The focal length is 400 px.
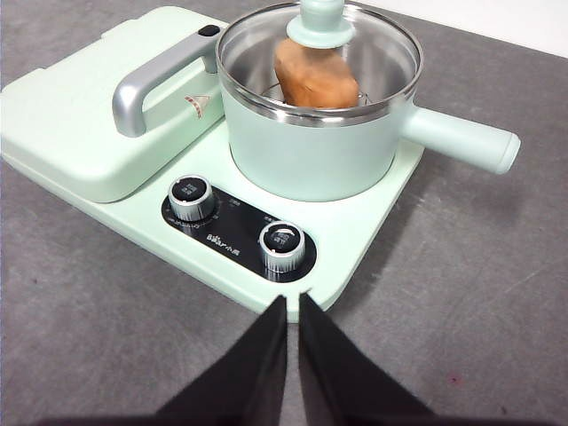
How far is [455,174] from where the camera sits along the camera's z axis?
437 millimetres

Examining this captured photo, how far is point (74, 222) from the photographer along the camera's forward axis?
1.262 ft

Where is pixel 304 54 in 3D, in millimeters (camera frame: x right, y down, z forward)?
(11, -123, 315)

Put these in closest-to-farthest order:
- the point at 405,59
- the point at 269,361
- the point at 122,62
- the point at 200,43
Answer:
the point at 269,361 → the point at 405,59 → the point at 200,43 → the point at 122,62

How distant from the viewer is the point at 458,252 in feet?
1.22

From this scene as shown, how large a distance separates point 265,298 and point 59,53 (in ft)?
1.71

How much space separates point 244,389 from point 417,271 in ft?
1.02

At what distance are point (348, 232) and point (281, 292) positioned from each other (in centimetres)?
7.5

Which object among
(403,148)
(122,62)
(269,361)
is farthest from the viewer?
(122,62)

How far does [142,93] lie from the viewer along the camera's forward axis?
31.3cm

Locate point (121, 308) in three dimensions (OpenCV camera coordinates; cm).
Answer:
(-13.9, 8.0, 33.0)

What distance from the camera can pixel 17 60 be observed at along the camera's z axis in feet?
1.84

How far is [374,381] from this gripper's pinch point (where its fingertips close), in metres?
0.05

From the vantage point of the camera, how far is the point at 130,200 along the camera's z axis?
0.33 metres

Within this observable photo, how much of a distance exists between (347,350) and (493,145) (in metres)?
0.25

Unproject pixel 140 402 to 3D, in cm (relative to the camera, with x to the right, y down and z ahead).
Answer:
(-10.7, 13.5, 28.5)

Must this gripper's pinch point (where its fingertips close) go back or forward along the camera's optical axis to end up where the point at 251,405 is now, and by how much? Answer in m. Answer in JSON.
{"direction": "back", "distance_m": 0.053}

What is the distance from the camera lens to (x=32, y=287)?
0.34 metres

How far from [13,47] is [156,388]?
564 mm

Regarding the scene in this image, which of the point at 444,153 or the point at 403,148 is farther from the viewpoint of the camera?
the point at 403,148

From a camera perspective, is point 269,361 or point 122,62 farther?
point 122,62

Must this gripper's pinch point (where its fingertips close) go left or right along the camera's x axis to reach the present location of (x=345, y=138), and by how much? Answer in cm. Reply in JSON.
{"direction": "right", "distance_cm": 3.7}

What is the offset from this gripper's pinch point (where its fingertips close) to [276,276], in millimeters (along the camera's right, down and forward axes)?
(-11, 17, 162)

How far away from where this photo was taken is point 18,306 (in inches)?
12.95

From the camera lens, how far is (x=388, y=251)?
372 mm

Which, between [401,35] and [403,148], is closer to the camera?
[401,35]

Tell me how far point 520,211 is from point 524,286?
0.09 meters
